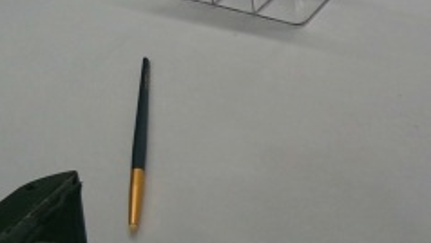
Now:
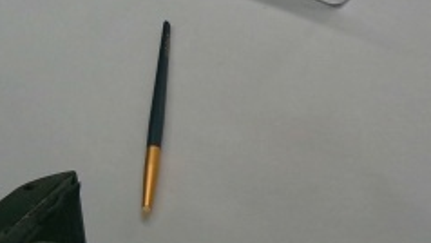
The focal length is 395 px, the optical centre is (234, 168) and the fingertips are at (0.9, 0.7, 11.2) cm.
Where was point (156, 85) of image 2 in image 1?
[138, 115]
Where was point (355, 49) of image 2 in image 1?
[321, 61]
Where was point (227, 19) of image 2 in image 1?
[201, 48]
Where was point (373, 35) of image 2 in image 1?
[337, 46]
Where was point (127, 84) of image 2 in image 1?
[112, 117]
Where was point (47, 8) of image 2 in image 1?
[38, 58]
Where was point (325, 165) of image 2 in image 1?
[300, 169]
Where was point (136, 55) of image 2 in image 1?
[119, 90]
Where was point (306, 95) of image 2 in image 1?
[278, 107]
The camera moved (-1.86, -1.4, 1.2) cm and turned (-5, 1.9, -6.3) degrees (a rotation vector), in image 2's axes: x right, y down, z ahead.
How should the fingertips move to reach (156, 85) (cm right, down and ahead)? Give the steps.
In image 1: (138, 115)
Lens distortion: small
Without the rotation = (138, 115) rotated by (5, -1.9, 6.3) degrees = (131, 68)
Disparity in x = 131 - 156 = -25 px
Pixels from centre = 131 - 234 = -103 px
Depth = (focal length * move right - pixels from centre * move ahead) / disparity = (395 * (-1.86) - (-103) * 1.2) / (-25) = (-734.7 - (-123.6)) / (-25) = -611.1 / (-25) = 24.4 cm
Right of the camera = (x - centre x) * depth / focal length = (156 - 234) * 24.4 / 395 = -4.8 cm
Down from the camera = (y - centre y) * depth / focal length = (85 - 168) * 24.4 / 395 = -5.1 cm
From the fingertips = (right, down, depth) - fingertips = (-4.8, -5.1, 24.4) - (0.9, 0.7, 11.2) = (-5.7, -5.8, 13.2) cm
Between the fingers? no
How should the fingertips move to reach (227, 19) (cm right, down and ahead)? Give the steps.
In image 1: (201, 48)
Lens distortion: small
Without the rotation = (201, 48) rotated by (5, -1.9, 6.3) degrees = (202, 5)
Disparity in x = 202 - 227 = -25 px
Pixels from centre = 202 - 234 = -32 px
Depth = (focal length * move right - pixels from centre * move ahead) / disparity = (395 * (-1.86) - (-32) * 1.2) / (-25) = (-734.7 - (-38.4)) / (-25) = -696.3 / (-25) = 27.9 cm
Right of the camera = (x - centre x) * depth / focal length = (227 - 234) * 27.9 / 395 = -0.5 cm
Down from the camera = (y - centre y) * depth / focal length = (19 - 168) * 27.9 / 395 = -10.5 cm
From the fingertips = (right, down, depth) - fingertips = (-0.5, -10.5, 27.9) - (0.9, 0.7, 11.2) = (-1.4, -11.2, 16.7) cm
Between the fingers? no
